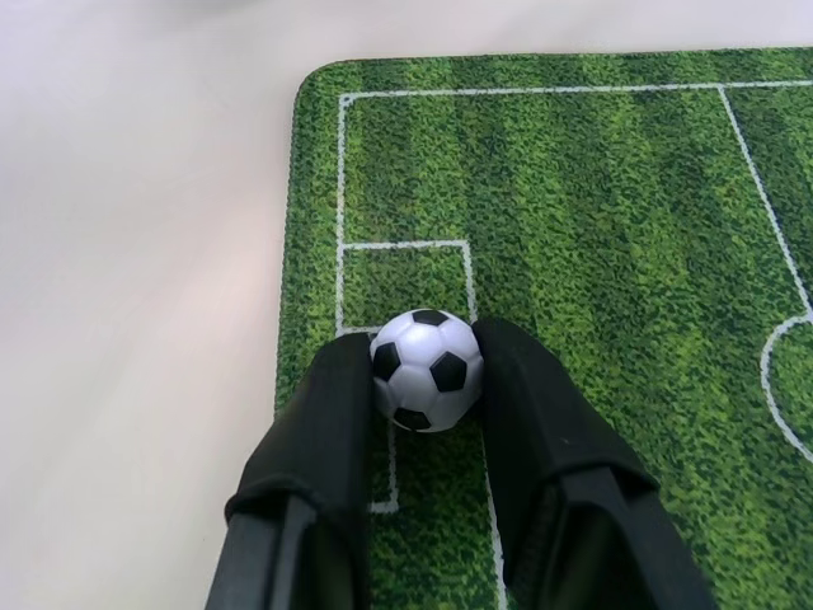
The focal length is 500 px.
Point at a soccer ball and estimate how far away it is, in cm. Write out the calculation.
Position in the image: (427, 361)
Edge pixels: (423, 309), (433, 430)
Apparent size = sqrt((433 - 423)**2 + (430 - 309)**2) = 121 px
Physical size ~ 2.1 cm
Depth = focal length * physical size / apparent size = 500 * 2.1 / 121 = 8.7 cm
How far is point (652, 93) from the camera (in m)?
0.138
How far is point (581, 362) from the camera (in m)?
0.108
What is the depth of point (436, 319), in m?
0.088
